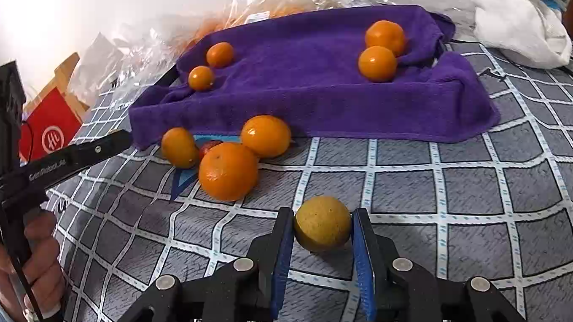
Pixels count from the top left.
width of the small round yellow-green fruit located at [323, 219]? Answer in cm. 2.5 centimetres
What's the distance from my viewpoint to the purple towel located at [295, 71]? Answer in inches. 10.8 inches
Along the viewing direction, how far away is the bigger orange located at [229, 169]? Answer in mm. 155 millimetres
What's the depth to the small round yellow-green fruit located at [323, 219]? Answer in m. 0.108 metres
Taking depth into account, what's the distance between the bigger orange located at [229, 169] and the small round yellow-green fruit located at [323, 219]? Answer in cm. 7.7 centimetres
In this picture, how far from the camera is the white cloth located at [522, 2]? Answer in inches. 7.3 inches
